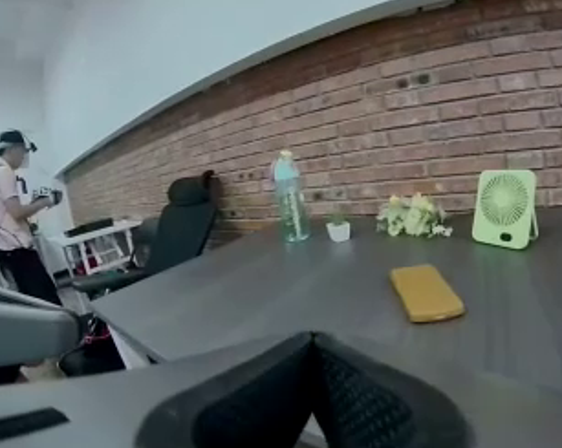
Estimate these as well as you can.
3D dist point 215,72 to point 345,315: 112.8 cm
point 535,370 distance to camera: 19.5 cm
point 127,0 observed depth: 141.7 cm
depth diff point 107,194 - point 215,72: 143.7 cm
